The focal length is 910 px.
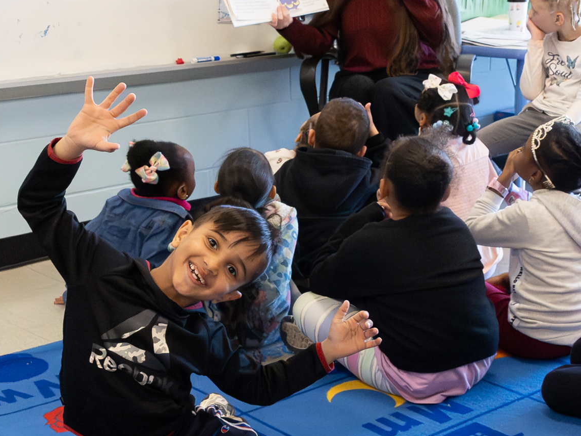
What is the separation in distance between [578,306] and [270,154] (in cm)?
117

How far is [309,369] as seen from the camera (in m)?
1.63

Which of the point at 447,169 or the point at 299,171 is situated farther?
the point at 299,171

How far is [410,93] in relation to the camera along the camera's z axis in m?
3.49

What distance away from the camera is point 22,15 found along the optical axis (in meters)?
3.16

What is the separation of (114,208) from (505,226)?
1039mm

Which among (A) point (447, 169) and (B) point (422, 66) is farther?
(B) point (422, 66)

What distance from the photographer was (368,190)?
2742mm

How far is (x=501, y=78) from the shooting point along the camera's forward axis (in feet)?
15.9

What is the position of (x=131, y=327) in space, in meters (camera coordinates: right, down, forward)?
(-0.28, 0.19, 1.62)

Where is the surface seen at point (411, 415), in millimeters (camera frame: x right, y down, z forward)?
(290, 472, 2167)

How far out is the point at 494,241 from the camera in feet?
7.80

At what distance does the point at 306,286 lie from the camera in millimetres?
2811

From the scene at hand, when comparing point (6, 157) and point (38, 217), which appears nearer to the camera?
point (38, 217)

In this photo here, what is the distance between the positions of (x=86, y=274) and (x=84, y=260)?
2 centimetres

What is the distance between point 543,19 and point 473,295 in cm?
150

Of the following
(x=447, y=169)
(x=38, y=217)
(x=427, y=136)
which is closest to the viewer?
(x=38, y=217)

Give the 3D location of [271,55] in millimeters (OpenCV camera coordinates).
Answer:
(-76, -674, 3797)

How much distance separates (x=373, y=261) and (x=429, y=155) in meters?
0.29

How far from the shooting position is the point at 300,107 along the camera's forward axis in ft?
13.2

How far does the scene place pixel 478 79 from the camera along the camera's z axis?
4.70m

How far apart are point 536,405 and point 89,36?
2.07 m

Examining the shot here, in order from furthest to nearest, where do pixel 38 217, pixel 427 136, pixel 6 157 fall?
pixel 6 157
pixel 427 136
pixel 38 217
